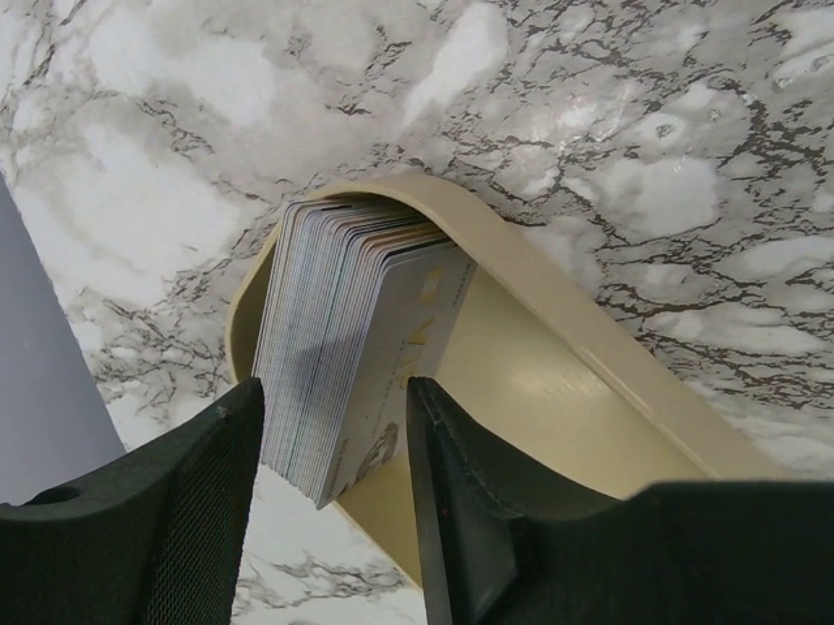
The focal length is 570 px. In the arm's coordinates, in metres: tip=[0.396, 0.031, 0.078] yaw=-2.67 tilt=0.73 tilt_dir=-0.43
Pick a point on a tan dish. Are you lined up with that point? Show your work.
Tan dish: pixel (554, 378)
Where the gripper would land if it went straight down: (347, 380)
Gap right in the picture ≈ 0.046 m
Gap up in the picture ≈ -0.013 m
Picture right, in the arm's axes = (cos(yaw), sin(yaw)) = (cos(-2.67), sin(-2.67)) = (-0.891, -0.454)
Picture up, in the arm's axes = (-sin(yaw), cos(yaw)) = (0.454, -0.891)
Move = gap right × picture right + gap up × picture up = 0.046 × (-0.891, -0.454) + (-0.013) × (0.454, -0.891) = (-0.047, -0.009) m
Target = tip + move = (0.396, 0.031) + (-0.047, -0.009) = (0.349, 0.022) m
Length of the move = √((-0.047)² + (-0.009)²) = 0.048 m
Lined up (within 0.02 m)? 0.048 ≥ 0.02, so no
